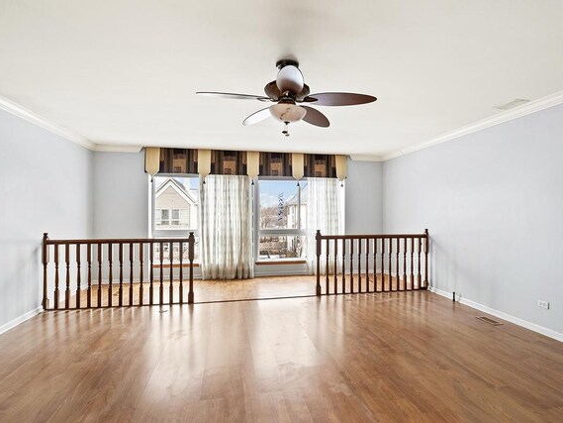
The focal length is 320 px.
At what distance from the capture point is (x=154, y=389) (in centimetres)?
232

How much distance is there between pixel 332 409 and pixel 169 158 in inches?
208

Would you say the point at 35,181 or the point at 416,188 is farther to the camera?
the point at 416,188

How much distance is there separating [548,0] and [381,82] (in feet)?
4.37

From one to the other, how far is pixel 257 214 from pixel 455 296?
3.83 metres

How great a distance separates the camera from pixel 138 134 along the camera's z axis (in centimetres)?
506

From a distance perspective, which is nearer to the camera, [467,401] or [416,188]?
[467,401]

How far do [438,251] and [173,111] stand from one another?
171 inches

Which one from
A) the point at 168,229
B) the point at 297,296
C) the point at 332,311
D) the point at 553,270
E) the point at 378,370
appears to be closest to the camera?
the point at 378,370

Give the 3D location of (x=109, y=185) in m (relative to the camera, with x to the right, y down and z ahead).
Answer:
(-3.12, -0.47, 5.98)

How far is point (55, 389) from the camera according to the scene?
2354 mm

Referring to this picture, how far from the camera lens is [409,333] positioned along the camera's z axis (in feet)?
10.8

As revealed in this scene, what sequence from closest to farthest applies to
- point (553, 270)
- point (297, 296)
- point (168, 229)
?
point (553, 270), point (297, 296), point (168, 229)

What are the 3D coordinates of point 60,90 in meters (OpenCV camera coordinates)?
(-2.18, -1.19, 3.27)

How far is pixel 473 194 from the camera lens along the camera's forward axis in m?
4.29

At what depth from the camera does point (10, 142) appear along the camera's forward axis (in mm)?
3645

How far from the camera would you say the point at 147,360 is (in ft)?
9.14

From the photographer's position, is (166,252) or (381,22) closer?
(381,22)

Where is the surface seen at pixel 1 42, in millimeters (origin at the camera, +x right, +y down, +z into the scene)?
(-1981, -1199, 2359)

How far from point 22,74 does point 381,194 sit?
236 inches

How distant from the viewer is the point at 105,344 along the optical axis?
3.13 metres

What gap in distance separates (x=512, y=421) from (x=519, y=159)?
9.40ft

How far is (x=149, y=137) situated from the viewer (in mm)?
5255
